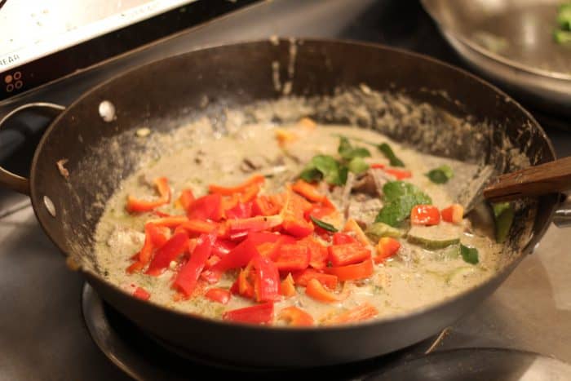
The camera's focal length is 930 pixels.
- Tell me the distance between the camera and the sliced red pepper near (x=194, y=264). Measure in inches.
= 24.4
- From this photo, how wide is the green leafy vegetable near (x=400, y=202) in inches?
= 1.5
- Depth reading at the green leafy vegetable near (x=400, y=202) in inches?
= 26.4
